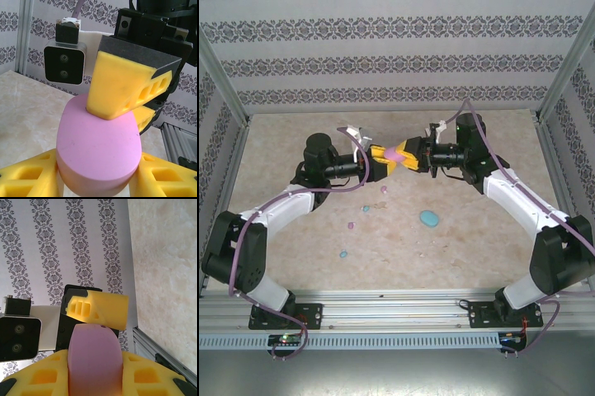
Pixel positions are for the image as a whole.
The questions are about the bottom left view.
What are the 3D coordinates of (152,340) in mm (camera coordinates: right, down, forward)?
(219, 174, 656)

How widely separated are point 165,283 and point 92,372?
471 millimetres

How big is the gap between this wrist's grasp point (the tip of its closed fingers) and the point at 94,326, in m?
0.020

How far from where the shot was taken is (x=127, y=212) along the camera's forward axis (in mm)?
711

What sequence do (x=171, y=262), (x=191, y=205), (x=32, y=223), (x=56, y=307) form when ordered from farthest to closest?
1. (x=32, y=223)
2. (x=171, y=262)
3. (x=191, y=205)
4. (x=56, y=307)

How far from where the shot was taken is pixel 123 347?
2.736ft

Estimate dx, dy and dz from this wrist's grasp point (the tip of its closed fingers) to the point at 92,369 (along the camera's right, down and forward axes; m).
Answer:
(-0.001, -0.004, -0.021)

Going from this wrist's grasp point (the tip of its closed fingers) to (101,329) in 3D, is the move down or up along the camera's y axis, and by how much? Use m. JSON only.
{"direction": "up", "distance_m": 0.018}

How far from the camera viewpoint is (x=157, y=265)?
51.4 cm

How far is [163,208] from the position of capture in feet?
1.445

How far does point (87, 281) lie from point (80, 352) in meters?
0.663

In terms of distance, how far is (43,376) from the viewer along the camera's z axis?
70 millimetres

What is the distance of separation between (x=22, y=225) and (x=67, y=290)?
612mm

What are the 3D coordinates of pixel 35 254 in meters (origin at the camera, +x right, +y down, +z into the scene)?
(-0.262, -0.176, 0.660)

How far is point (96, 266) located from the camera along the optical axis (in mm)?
727

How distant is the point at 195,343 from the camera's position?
16.13 inches

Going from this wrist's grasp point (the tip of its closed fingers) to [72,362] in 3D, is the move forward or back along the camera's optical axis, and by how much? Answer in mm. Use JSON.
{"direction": "back", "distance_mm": 21}

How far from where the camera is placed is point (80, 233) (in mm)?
685

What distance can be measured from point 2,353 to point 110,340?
0.365 feet

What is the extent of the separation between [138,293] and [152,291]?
0.124m

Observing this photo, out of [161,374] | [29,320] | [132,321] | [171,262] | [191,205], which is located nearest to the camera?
[161,374]

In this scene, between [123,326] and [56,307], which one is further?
[56,307]

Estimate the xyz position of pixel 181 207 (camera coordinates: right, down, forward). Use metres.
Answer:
(0.192, -0.209, 0.378)

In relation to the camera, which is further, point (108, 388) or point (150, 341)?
point (150, 341)

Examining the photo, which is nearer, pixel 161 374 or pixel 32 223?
pixel 161 374

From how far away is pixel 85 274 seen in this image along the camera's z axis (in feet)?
2.371
